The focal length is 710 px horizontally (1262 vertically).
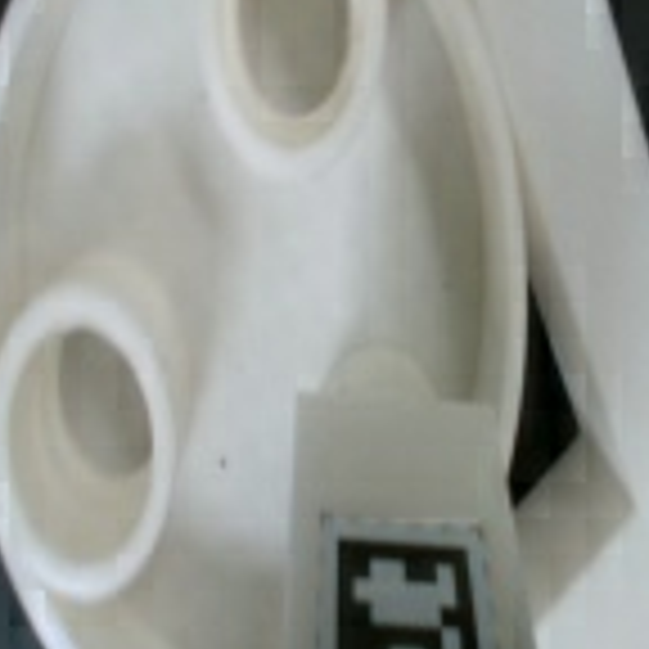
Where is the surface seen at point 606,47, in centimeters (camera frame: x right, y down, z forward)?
(5.1, -2.8, 12.7)

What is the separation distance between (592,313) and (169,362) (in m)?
0.08

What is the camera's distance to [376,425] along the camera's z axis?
93 millimetres

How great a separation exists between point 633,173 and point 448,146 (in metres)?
0.04

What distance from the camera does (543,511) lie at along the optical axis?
0.16 m

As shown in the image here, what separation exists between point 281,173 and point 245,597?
0.177 feet

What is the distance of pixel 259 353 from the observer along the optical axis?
15.2 centimetres

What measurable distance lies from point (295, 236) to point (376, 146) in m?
0.02

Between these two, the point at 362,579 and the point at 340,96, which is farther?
the point at 340,96

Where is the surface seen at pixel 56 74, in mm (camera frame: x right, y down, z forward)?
(-51, -27, 141)

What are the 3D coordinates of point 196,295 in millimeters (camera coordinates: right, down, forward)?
(-26, -3, 150)

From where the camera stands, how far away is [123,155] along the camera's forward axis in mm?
145

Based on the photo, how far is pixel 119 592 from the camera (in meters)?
0.15

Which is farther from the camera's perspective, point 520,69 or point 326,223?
point 326,223

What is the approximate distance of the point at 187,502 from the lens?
15.5 centimetres

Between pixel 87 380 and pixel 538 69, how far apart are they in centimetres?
9.5

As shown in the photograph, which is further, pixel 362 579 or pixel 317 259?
pixel 317 259

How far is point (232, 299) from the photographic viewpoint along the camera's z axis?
150mm

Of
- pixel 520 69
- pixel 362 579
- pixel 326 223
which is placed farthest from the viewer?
pixel 326 223

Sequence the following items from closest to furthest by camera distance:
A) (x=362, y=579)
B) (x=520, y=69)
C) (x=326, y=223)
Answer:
(x=362, y=579) → (x=520, y=69) → (x=326, y=223)

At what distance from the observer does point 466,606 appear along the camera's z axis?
78mm

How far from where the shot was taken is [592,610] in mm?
140

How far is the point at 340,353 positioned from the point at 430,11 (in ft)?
0.15
